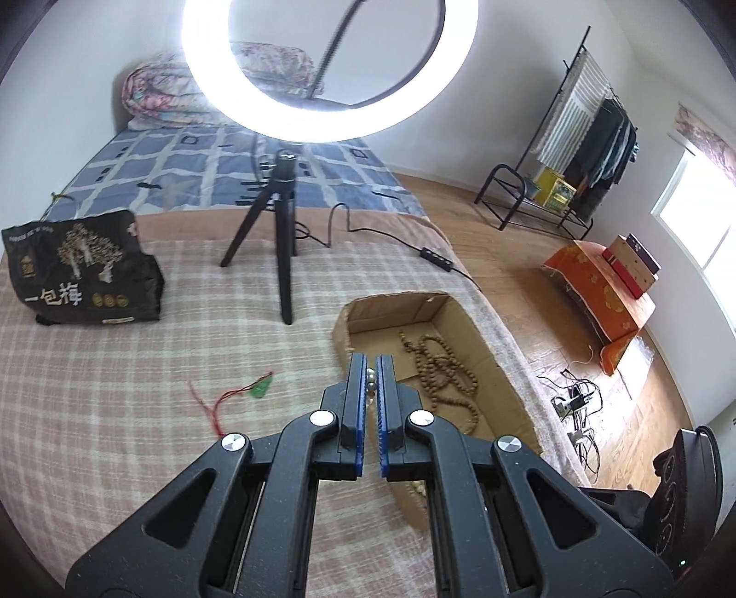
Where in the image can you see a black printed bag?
[77, 276]

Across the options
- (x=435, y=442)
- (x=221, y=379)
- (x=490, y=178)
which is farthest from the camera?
(x=490, y=178)

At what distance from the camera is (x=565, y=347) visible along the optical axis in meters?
1.085

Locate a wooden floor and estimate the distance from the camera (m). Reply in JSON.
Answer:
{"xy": [543, 313], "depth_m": 1.204}

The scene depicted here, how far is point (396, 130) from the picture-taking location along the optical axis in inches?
61.19

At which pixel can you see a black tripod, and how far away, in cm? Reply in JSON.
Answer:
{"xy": [281, 230], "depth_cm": 30.3}

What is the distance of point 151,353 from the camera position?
0.815 feet

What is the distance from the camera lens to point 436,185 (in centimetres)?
188.7

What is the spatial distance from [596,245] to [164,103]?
245.1 centimetres

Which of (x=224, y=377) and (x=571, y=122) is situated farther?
(x=571, y=122)

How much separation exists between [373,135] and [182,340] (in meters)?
1.629

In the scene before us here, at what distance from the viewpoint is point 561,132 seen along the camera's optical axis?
4.458 ft

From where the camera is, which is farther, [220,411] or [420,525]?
[220,411]

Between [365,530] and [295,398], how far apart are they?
0.160 meters

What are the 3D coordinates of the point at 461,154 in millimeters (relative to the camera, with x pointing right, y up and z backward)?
(674, 980, -1816)

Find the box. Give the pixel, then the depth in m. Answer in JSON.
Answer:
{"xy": [458, 335], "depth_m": 0.375}

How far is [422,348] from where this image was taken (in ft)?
1.193

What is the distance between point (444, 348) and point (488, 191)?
2098 mm

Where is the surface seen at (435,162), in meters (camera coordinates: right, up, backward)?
(0.467, 0.896, -1.811)

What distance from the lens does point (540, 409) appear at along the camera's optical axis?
36.6 centimetres

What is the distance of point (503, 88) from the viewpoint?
1.431 metres
